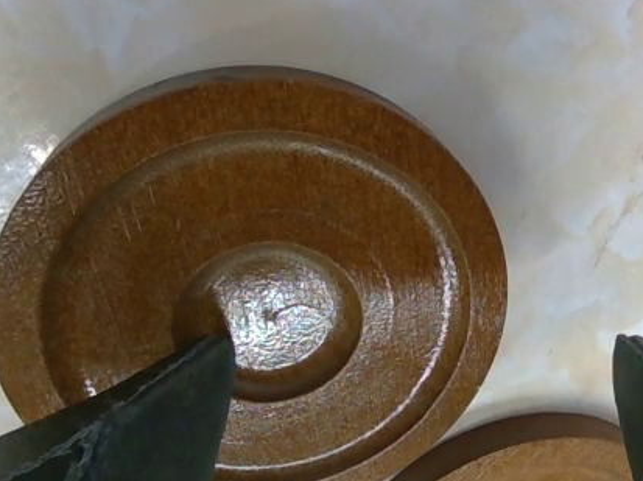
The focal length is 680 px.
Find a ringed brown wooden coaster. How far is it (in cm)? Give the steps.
Pixel: (249, 209)
Edge pixels: (38, 174), (471, 398)
Size in pixels = sqrt((471 - 38)^2 + (398 - 174)^2) = 488 px
Real size: about 10.7 cm
Depth = focal length * real size / size in pixels = 680 * 10.7 / 488 = 14.9 cm
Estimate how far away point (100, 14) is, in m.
0.12
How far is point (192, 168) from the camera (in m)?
0.13
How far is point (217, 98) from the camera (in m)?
0.12
